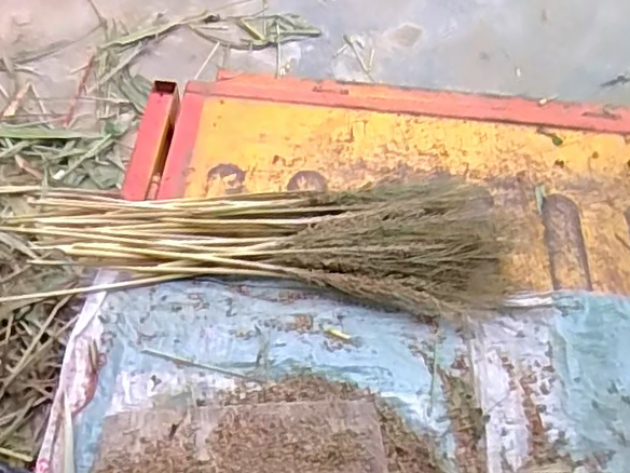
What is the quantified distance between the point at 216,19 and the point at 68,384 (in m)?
1.569

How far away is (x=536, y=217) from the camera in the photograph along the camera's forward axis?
0.927 metres

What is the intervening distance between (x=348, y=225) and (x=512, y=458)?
1.137 feet

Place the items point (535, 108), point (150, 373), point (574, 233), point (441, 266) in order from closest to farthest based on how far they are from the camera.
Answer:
point (150, 373)
point (441, 266)
point (574, 233)
point (535, 108)

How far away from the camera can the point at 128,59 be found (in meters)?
1.851

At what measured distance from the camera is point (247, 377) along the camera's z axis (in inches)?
29.16

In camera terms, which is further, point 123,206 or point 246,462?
point 123,206

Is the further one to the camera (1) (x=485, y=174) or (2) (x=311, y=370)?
(1) (x=485, y=174)

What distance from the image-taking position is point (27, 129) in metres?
1.673

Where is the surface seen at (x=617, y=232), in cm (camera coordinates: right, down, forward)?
(44.5, -0.6, 92.1)

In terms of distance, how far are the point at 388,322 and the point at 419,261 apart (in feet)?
0.288

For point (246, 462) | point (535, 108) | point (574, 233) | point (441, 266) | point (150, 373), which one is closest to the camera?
point (246, 462)

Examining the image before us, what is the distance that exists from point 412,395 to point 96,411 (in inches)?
14.88

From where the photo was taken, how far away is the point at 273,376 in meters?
0.742

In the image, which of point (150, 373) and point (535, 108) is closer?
point (150, 373)

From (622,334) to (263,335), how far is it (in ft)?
1.547

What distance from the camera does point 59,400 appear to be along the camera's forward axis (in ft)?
2.351

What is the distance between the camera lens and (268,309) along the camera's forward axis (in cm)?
79.9

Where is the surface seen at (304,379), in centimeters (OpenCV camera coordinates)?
(-1.3, 17.3, 74.3)

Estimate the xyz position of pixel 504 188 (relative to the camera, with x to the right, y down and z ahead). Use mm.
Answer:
(284, -72, 934)

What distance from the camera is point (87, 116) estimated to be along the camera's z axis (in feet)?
5.685

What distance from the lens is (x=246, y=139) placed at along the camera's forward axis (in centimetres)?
95.9

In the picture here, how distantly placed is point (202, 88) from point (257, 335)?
45.8cm
